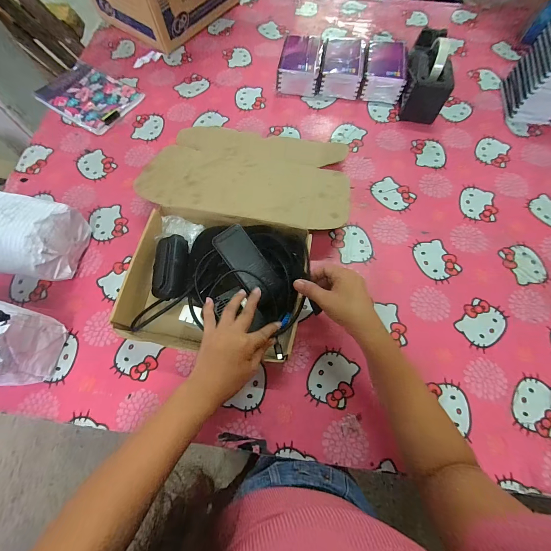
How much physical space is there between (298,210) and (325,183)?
97 mm

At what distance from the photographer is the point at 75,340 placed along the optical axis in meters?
0.468

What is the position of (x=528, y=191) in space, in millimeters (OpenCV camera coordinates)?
(522, -174, 564)

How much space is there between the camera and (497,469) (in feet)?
1.302

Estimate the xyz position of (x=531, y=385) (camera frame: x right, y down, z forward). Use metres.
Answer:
(0.409, 0.175, 0.436)

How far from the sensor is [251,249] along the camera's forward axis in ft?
1.469

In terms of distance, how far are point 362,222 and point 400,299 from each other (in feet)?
0.535

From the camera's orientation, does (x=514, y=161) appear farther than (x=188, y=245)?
Yes

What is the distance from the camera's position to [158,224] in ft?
1.556

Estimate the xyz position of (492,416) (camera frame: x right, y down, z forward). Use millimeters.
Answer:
(337, 219, 423)

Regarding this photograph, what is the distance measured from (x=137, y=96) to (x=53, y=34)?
1144 millimetres

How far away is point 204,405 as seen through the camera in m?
0.305

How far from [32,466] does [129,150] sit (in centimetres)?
136.6

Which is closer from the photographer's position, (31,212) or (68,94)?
(31,212)

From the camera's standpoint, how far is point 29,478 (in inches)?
43.80

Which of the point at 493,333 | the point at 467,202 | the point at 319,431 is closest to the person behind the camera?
the point at 319,431

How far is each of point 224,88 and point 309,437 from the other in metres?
0.771

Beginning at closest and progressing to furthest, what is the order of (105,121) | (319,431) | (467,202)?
(319,431)
(467,202)
(105,121)

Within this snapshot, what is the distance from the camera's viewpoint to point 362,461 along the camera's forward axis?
0.398 meters

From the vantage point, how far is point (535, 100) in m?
0.582

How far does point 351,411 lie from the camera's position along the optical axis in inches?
16.76

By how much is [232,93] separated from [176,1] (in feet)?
0.809

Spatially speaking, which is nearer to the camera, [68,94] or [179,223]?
[179,223]
